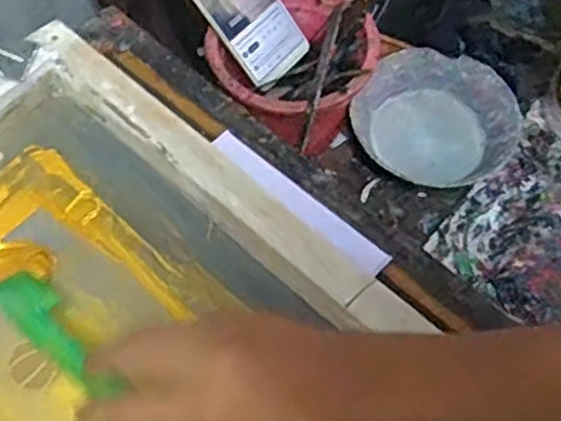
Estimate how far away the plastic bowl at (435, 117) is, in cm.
71.9
